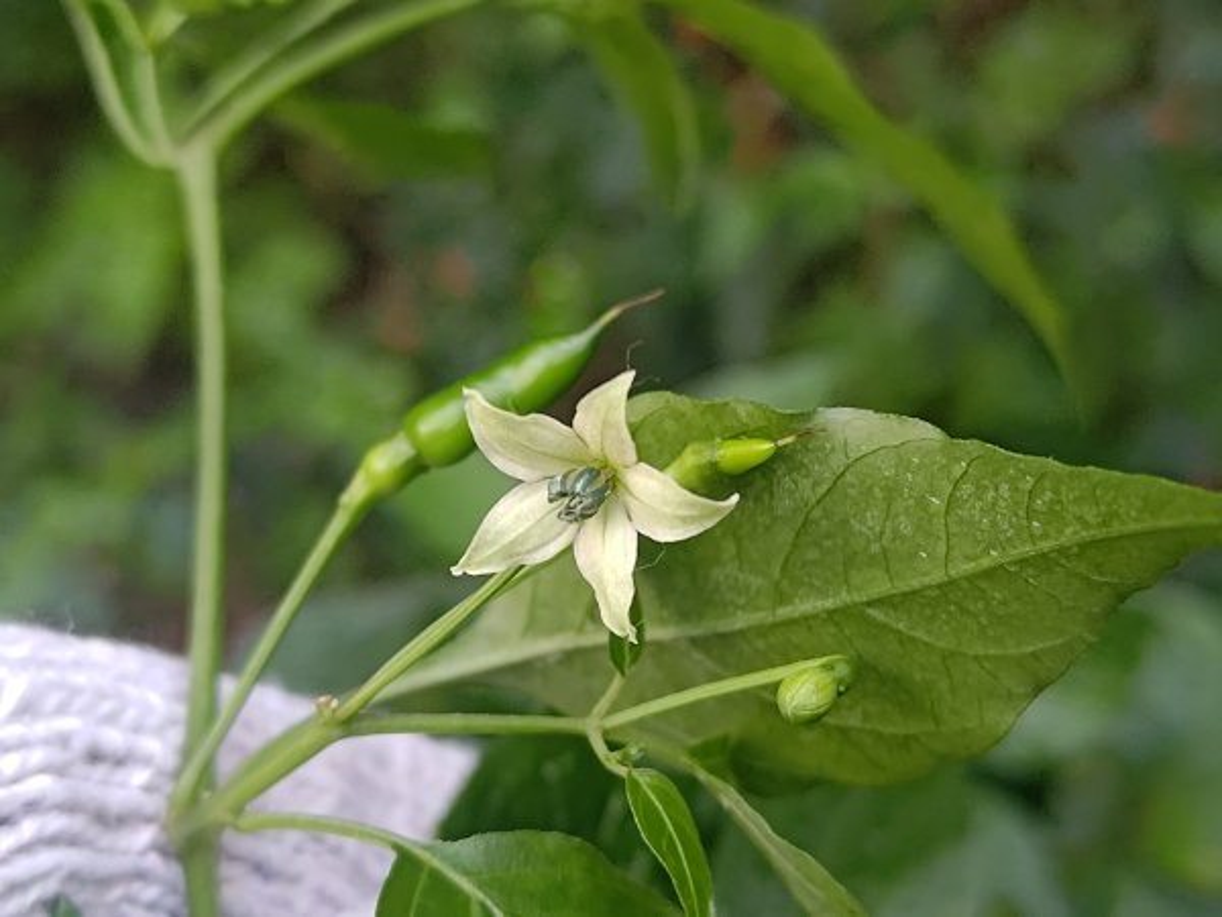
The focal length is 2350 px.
Query: How far is the pepper plant stem @ (206, 441) located from the star-shaped white flower @ (579, 496) in cm?
Result: 5.1
Query: I'd like the distance from the camera to the pepper plant stem @ (206, 441). In cm, please.
Result: 21.2
Query: Give the 3D distance separating the green chili pepper @ (497, 384) and the flower petal @ (609, 565). In cm, please.
Result: 2.1
Query: What distance is the star-shaped white flower @ (579, 496) from the camera at in cm?
Result: 17.4
